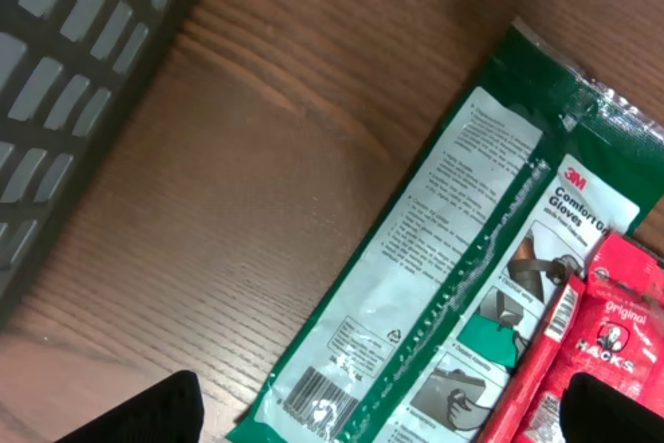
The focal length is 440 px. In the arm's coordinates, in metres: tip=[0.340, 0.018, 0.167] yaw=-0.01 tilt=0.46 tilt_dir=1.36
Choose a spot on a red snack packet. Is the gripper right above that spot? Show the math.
Red snack packet: pixel (651, 337)
Spot straight below the gripper: (350, 296)
Offset right in the picture ≈ 0.171 m
Offset up in the picture ≈ -0.020 m
Picture right, in the arm's axes = (cos(yaw), sin(yaw)) = (cos(-0.01), sin(-0.01)) = (1.000, -0.010)
Picture up, in the arm's axes = (-sin(yaw), cos(yaw)) = (0.010, 1.000)
Move = offset right × picture right + offset up × picture up = 0.171 × (1.000, -0.010) + (-0.020) × (0.010, 1.000) = (0.171, -0.022) m
Target = tip + move = (0.340, 0.018) + (0.171, -0.022) = (0.511, -0.004) m
Length of the move = √(0.171² + (-0.022)²) = 0.172 m
Lined up (within 0.02 m)? 0.172 ≥ 0.02, so no
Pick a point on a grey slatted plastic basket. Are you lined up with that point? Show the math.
Grey slatted plastic basket: pixel (51, 59)
Spot straight below the gripper: (350, 296)
Offset right in the picture ≈ -0.115 m
Offset up in the picture ≈ 0.100 m
Picture right, in the arm's axes = (cos(yaw), sin(yaw)) = (cos(-0.01), sin(-0.01)) = (1.000, -0.010)
Picture up, in the arm's axes = (-sin(yaw), cos(yaw)) = (0.010, 1.000)
Move = offset right × picture right + offset up × picture up = -0.115 × (1.000, -0.010) + 0.100 × (0.010, 1.000) = (-0.114, 0.101) m
Target = tip + move = (0.340, 0.018) + (-0.114, 0.101) = (0.226, 0.119) m
Length of the move = √((-0.114)² + 0.101²) = 0.152 m
Lined up (within 0.02 m)? 0.152 ≥ 0.02, so no
